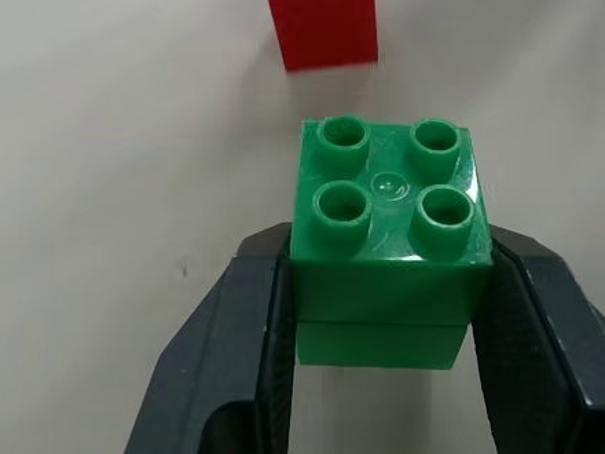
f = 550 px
Q: If you measured straight from the surface at (564, 343) to the green cube located at (384, 219) with a ruler, what would you get, in meters? Roughly is fine. Use a full sentence.
A: The surface at (564, 343) and the green cube located at (384, 219) are 0.03 m apart.
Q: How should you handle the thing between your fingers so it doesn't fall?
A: Keep a firm, steady grip on its sides
Q: Tell me how far it is between the surface at (425, 416) and the surface at (576, 96). Give it in meters. Roughly is fine. Use a full sentence.
A: Taking depth into account, the surface at (425, 416) and the surface at (576, 96) are 0.11 m apart.
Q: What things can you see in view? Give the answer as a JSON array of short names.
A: ["green toy brick stack", "red block", "black gripper fingers", "pale surface"]
Q: Guess how far the green cube located at (384, 219) is from the lens. Give it in meters. Roughly is fine. Use a full sentence.
A: The green cube located at (384, 219) has a depth from the camera of 0.08 m.
Q: Which one's further back, the surface at (360, 369) or the surface at (338, 57)? Use a full sentence.
A: In this photo, of the surface at (360, 369) and the surface at (338, 57), the more distant one is the surface at (338, 57).
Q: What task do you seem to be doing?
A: Gripping toy building bricks
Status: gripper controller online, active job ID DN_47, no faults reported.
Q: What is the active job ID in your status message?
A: DN_47
